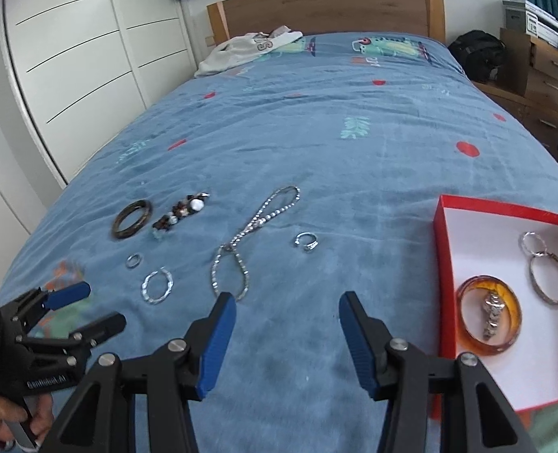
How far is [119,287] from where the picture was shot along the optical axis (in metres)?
0.246

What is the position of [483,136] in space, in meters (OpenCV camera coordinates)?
(0.388, -0.177, 0.331)

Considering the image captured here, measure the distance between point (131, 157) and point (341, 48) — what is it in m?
1.030

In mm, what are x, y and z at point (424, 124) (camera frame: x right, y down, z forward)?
(264, -189, 373)

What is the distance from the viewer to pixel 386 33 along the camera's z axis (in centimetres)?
92.9

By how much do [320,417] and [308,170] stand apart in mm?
272

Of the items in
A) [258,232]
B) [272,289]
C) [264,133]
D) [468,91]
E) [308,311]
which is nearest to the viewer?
[308,311]

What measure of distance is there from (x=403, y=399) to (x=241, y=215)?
0.815 feet

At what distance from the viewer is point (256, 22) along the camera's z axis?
123.8cm

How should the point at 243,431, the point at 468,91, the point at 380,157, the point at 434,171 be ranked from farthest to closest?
the point at 468,91 → the point at 380,157 → the point at 434,171 → the point at 243,431

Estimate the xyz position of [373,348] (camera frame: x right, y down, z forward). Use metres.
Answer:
(0.031, 0.041, 0.072)

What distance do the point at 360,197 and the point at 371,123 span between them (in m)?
0.217

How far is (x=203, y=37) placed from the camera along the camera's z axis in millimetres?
1443

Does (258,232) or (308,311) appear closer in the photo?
(308,311)

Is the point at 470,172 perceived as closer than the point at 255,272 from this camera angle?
No

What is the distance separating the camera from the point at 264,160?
348mm

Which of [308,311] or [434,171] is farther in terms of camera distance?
[434,171]

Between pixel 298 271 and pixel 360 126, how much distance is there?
302 mm

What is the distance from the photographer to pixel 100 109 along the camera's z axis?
931 mm

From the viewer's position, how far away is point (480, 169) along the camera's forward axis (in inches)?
10.42

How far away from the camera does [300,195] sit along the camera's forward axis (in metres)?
0.282

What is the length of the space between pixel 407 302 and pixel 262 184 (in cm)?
21.4

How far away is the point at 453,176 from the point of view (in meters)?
0.264
